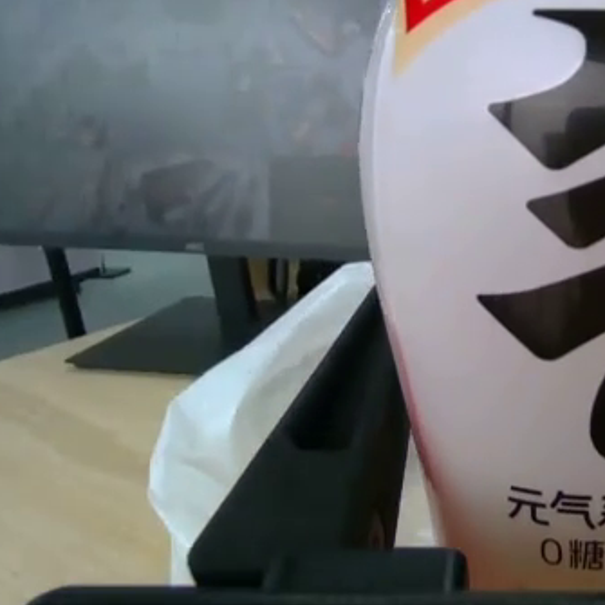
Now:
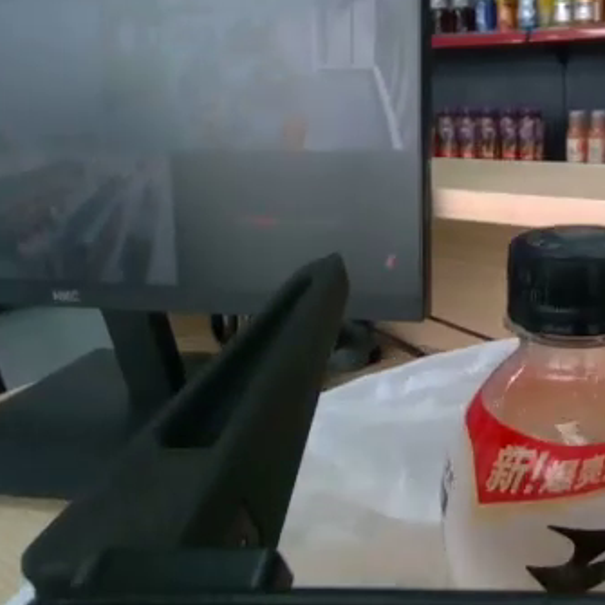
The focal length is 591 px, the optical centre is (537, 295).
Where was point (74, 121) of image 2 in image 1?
[206, 134]
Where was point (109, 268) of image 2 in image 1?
[224, 228]
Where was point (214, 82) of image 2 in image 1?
[300, 112]
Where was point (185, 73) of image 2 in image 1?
[281, 106]
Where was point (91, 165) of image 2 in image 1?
[215, 162]
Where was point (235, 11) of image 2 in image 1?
[316, 69]
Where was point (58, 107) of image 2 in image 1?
[195, 125]
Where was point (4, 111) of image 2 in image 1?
[159, 127]
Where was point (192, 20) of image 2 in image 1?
[287, 74]
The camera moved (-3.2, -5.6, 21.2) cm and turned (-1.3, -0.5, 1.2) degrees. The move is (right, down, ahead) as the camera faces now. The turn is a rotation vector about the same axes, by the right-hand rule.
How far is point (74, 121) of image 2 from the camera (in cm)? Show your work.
Same point in image 1: (206, 134)
Lens distortion: small
Without the rotation = (206, 134) rotated by (1.3, 0.5, -1.2) degrees = (207, 127)
Shift in x = 207 − 74 = 133 px
Pixels from centre = 207 − 537 = -330 px
Depth = (focal length × move right − pixels from centre × move ahead) / shift = (591 × (-3.2) − (-330) × 21.2) / 133 = (-1891.2 − (-6996)) / 133 = 5104.8 / 133 = 38.4 cm
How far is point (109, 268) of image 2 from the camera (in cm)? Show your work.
Same point in image 1: (224, 228)
Lens distortion: small
Without the rotation = (224, 228) rotated by (1.3, 0.5, -1.2) degrees = (228, 221)
Shift in x = 228 − 109 = 119 px
Pixels from centre = 228 − 537 = -309 px
Depth = (focal length × move right − pixels from centre × move ahead) / shift = (591 × (-3.2) − (-309) × 21.2) / 119 = (-1891.2 − (-6550.8)) / 119 = 4659.6 / 119 = 39.2 cm
